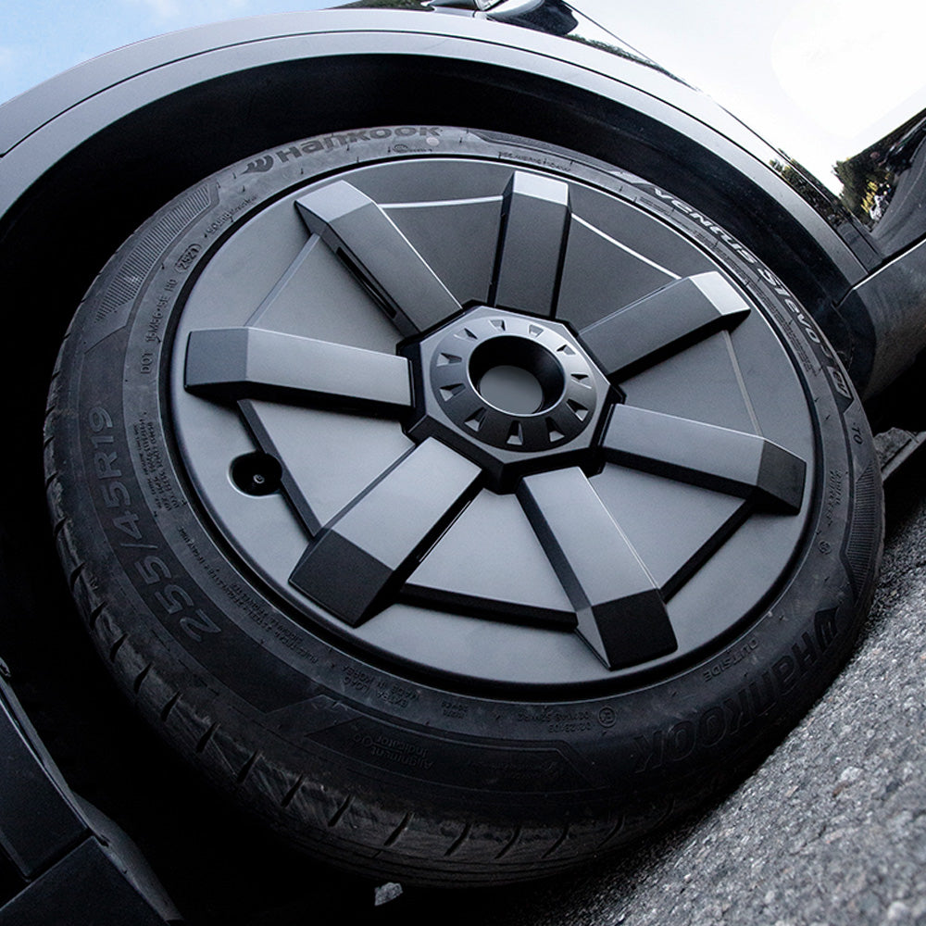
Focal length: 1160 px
The picture puts the black tire at a depth of seventy-nine centimetres.
The distance between the lens and the center hub hole is ninety-five centimetres.
The picture puts the spoke of wheel cover near column 293, row 369 at a depth of eighty-seven centimetres.
In the depth comparison of the surface at column 206, row 608 and the surface at column 54, row 94, the closer one is the surface at column 206, row 608.
The depth of the wheel cover near column 494, row 424 is eighty-nine centimetres.
In the real scene, the center cap near column 506, row 391 and the wheel cover near column 494, row 424 are separated by five centimetres, point to point.
The distance between the lens and the center cap near column 506, row 391 is ninety-four centimetres.
